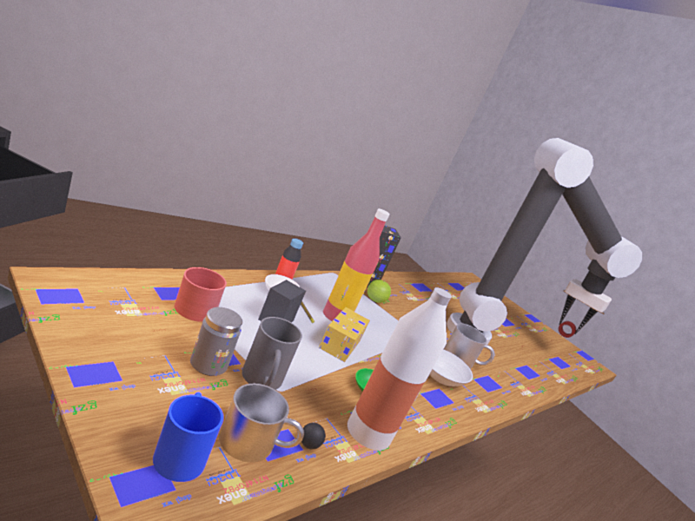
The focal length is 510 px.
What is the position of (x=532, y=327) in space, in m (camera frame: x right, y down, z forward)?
(0.658, 0.240, 1.803)

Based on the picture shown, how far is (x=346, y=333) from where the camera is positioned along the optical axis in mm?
1105

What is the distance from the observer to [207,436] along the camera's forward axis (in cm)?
67.2

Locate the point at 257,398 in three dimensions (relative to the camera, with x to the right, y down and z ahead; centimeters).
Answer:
(-14.7, 22.7, 82.7)

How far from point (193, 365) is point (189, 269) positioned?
235mm

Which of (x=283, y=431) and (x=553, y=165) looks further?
(x=553, y=165)

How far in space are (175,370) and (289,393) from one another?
0.212 meters

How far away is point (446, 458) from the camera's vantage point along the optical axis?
2.440 metres

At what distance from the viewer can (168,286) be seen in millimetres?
1120

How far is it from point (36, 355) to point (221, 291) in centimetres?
34.1

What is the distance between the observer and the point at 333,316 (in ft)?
4.138

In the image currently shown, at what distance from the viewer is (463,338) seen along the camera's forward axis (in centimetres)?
128.7

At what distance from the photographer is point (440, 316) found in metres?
0.832

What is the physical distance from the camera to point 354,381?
1071 millimetres

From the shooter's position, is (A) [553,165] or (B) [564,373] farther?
(B) [564,373]

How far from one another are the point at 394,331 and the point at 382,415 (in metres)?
0.150
